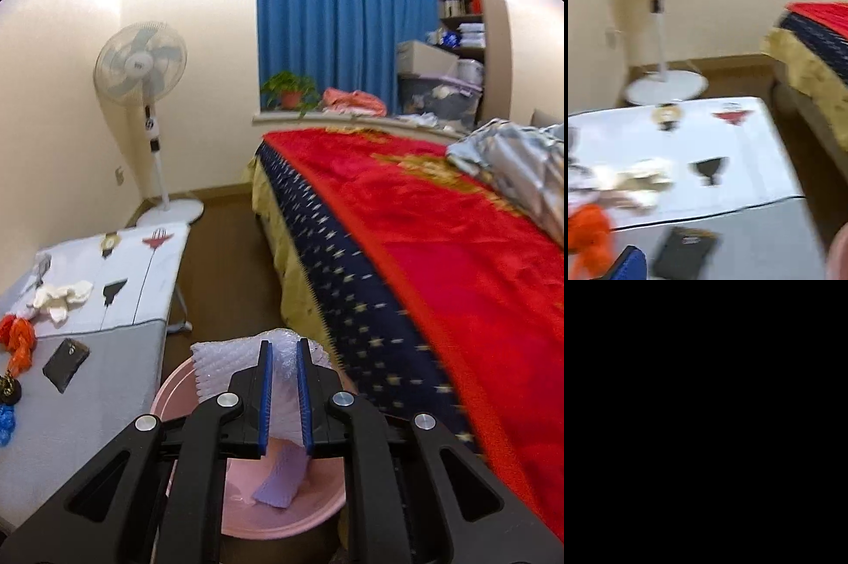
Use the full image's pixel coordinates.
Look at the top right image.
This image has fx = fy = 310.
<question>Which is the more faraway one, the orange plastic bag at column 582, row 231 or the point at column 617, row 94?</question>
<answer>My answer is the point at column 617, row 94.</answer>
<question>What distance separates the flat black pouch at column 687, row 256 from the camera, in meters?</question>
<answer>It's 0.363 meters away.</answer>
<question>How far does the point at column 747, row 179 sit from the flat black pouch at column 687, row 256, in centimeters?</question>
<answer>~15.9 centimeters</answer>
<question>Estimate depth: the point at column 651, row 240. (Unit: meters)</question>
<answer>Somewhere near 0.392 meters.</answer>
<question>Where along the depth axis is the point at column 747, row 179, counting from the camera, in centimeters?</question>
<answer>Estimated at 46.6 centimeters.</answer>
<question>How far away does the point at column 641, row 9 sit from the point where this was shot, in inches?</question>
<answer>Roughly 57.9 inches.</answer>
